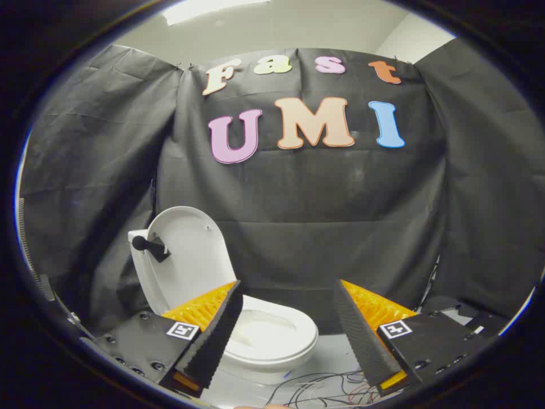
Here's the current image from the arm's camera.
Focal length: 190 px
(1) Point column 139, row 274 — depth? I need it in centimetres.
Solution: It's about 41.1 centimetres away.
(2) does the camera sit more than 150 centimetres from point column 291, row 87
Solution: No.
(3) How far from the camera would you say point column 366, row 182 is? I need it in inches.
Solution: Roughly 28.5 inches.
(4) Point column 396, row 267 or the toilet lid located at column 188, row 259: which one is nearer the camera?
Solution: Pretty sure it's the toilet lid located at column 188, row 259.
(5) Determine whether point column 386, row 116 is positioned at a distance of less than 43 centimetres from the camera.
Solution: No.
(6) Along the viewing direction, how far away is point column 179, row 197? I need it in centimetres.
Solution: Roughly 91.3 centimetres.
